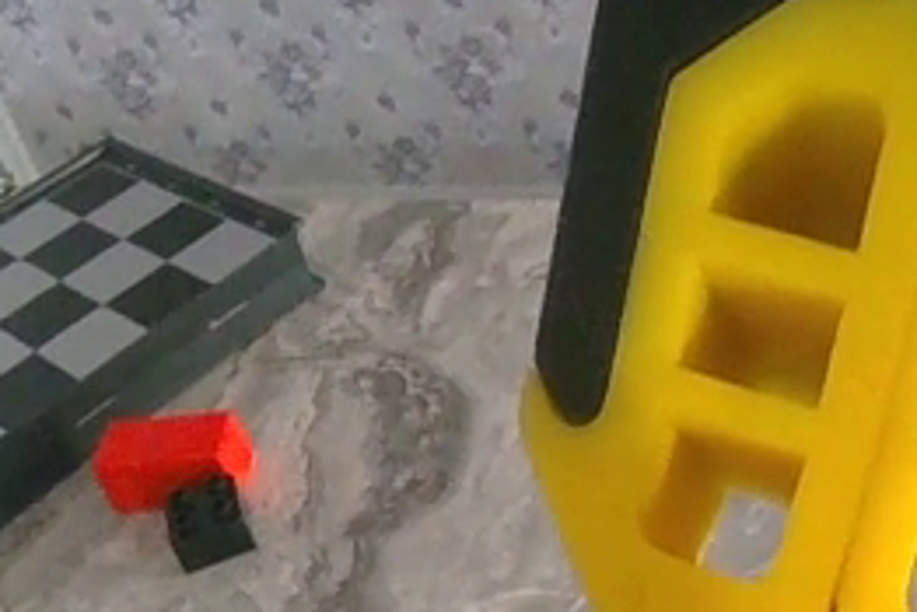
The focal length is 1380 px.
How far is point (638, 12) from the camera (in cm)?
9.3
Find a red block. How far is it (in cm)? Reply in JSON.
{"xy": [152, 456], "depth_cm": 59.4}
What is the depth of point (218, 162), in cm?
89.7
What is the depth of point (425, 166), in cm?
85.5
